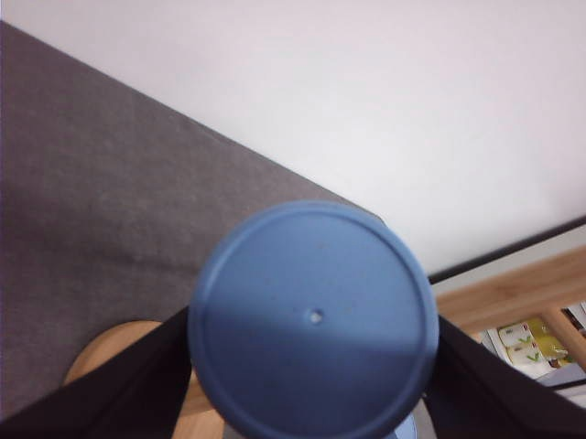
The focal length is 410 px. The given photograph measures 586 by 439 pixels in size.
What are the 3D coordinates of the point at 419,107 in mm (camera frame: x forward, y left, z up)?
(655, -180, 175)

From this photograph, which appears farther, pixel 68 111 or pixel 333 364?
pixel 68 111

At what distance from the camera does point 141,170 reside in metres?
0.459

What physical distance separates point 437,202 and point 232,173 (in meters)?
0.561

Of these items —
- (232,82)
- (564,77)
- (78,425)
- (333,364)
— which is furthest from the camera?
(564,77)

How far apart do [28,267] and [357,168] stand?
1.848ft

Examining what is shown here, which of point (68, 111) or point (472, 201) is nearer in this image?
point (68, 111)

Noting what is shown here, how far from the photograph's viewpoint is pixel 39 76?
407mm

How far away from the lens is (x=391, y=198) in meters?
0.908

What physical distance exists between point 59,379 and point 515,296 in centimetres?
31.1

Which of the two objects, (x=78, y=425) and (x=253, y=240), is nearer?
(x=78, y=425)

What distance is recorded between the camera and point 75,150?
0.403m

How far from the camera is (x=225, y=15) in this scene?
448mm

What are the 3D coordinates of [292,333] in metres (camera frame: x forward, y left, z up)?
(0.091, 0.003, -0.025)

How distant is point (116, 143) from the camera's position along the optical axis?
0.448 metres

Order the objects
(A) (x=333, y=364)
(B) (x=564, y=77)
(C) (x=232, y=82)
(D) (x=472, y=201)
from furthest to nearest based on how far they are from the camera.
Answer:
1. (D) (x=472, y=201)
2. (B) (x=564, y=77)
3. (C) (x=232, y=82)
4. (A) (x=333, y=364)

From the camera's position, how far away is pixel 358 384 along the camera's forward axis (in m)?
0.089

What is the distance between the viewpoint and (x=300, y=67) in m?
0.533

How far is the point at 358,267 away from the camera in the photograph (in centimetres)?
9.5

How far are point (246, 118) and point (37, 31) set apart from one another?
10.30 inches

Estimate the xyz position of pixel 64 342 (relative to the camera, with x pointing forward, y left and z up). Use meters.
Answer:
(0.320, 0.184, -0.095)

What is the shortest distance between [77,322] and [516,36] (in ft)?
2.011

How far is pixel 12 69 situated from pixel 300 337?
43.3cm
